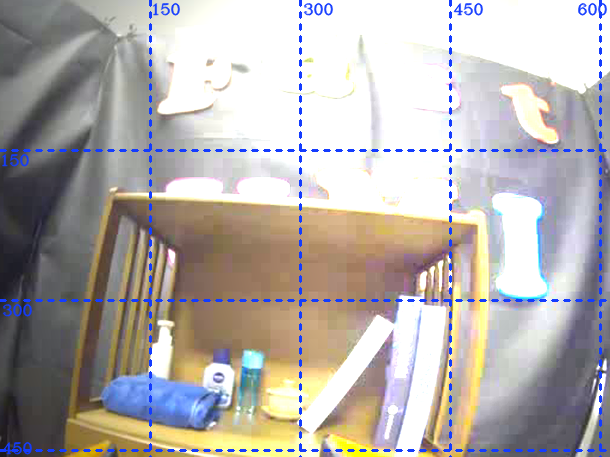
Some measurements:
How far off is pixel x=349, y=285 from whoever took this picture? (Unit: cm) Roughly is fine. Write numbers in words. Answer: Eighty-six centimetres.
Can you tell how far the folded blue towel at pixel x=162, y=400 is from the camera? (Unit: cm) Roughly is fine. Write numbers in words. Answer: Forty-nine centimetres.
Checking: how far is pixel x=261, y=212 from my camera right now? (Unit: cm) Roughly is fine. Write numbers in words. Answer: Fifty-nine centimetres.
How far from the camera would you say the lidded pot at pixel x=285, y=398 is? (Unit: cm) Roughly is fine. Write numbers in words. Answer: Sixty-six centimetres.
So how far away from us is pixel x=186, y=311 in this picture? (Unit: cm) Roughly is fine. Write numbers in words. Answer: Eighty-four centimetres.
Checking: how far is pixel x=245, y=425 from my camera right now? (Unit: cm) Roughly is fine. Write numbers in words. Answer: Fifty-seven centimetres.
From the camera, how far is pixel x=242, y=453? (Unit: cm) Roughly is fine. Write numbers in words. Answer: Forty-one centimetres.
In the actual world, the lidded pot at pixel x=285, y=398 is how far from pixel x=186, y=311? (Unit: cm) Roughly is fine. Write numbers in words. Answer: Thirty-three centimetres.
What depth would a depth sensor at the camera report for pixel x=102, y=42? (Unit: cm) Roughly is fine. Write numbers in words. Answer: One hundred twenty-five centimetres.
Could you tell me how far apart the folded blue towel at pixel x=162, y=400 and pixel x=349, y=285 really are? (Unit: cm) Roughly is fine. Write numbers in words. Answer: Fifty centimetres.
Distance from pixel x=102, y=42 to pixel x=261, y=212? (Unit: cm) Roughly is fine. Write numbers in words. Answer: One hundred twenty-eight centimetres.
